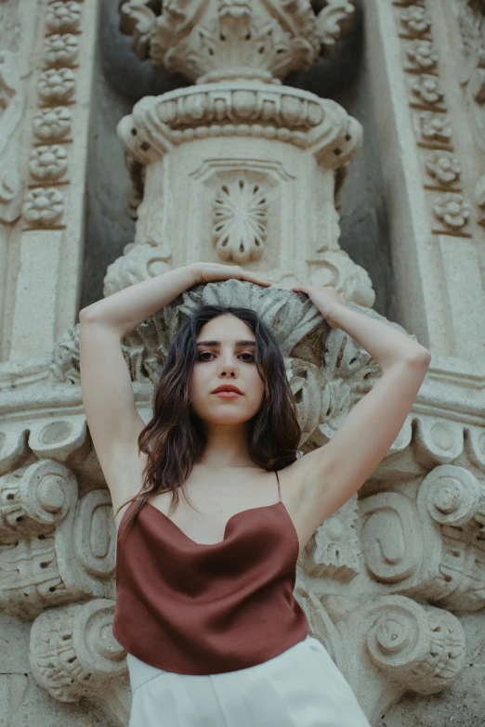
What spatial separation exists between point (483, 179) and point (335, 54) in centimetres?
102

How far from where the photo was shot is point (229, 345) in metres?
2.00

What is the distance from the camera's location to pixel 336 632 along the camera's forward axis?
2.37 metres

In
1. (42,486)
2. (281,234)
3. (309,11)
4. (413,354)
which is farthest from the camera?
(309,11)

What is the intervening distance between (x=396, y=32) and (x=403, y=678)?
242 centimetres

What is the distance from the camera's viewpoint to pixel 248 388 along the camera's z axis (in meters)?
1.96

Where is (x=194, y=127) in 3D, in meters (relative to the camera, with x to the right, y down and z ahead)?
(-0.16, -0.78, 3.15)

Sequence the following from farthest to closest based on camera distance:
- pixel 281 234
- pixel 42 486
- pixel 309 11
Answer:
1. pixel 309 11
2. pixel 281 234
3. pixel 42 486

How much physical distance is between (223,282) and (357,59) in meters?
2.13

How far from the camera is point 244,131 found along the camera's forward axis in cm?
313

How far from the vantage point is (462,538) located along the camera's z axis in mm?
2486

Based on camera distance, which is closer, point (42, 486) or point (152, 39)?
point (42, 486)

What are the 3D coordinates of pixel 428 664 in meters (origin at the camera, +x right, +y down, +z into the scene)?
(0.46, 0.74, 2.34)

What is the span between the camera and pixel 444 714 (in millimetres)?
2447

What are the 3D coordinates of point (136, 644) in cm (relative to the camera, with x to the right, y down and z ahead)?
(-19, 51, 173)

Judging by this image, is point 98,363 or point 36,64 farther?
point 36,64

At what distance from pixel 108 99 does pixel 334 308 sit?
2054 millimetres

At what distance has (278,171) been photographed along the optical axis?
3107 millimetres

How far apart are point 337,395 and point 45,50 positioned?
192cm

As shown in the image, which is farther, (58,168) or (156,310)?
(58,168)

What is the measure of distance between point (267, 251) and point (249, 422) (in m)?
1.06

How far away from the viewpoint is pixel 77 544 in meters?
2.40

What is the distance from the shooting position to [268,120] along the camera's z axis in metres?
3.12
